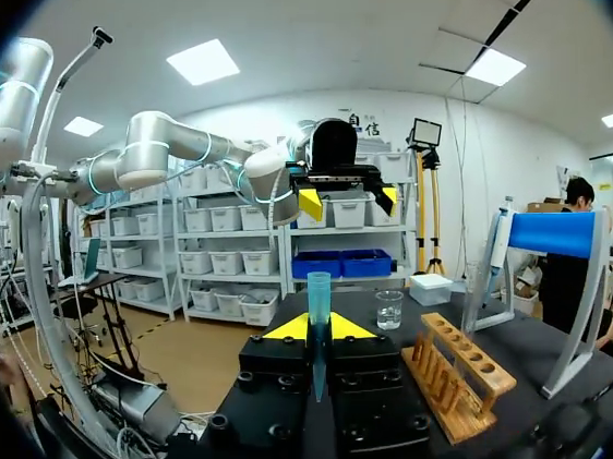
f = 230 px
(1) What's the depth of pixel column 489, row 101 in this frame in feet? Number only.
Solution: 6.8
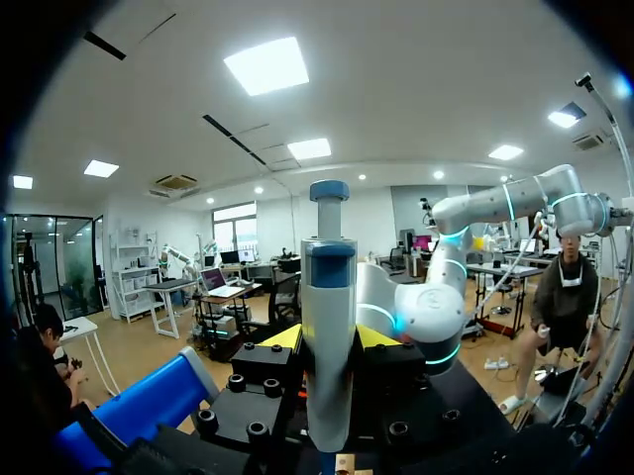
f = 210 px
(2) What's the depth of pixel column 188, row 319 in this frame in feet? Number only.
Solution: 9.9
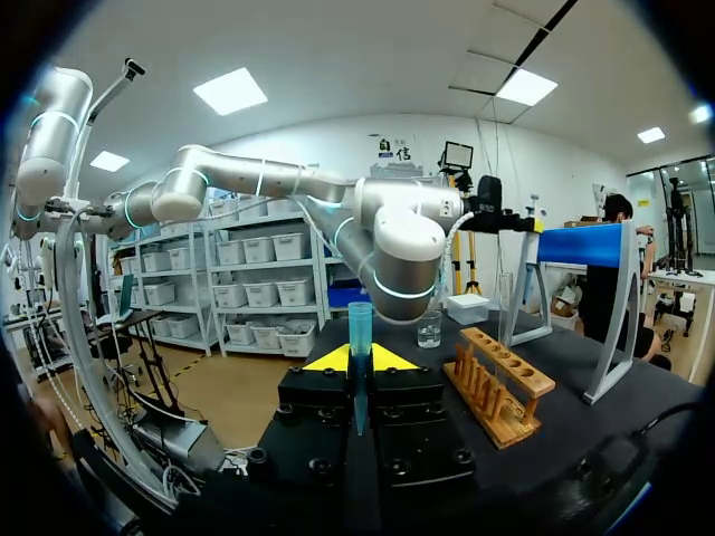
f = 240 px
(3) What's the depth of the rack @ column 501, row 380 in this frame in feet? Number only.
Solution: 1.0
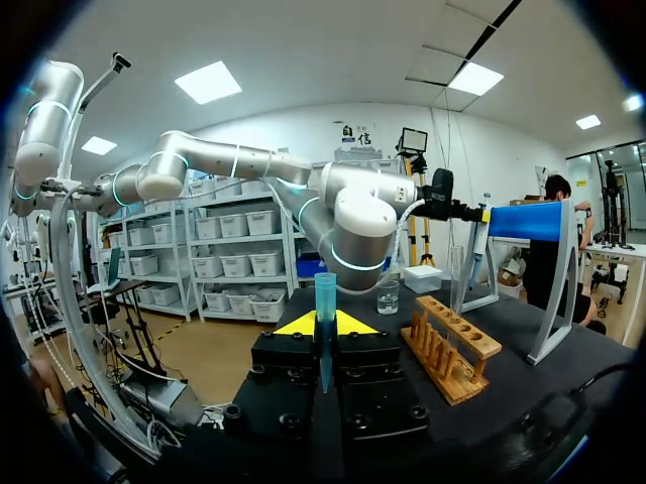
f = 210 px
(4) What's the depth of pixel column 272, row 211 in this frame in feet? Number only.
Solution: 6.7
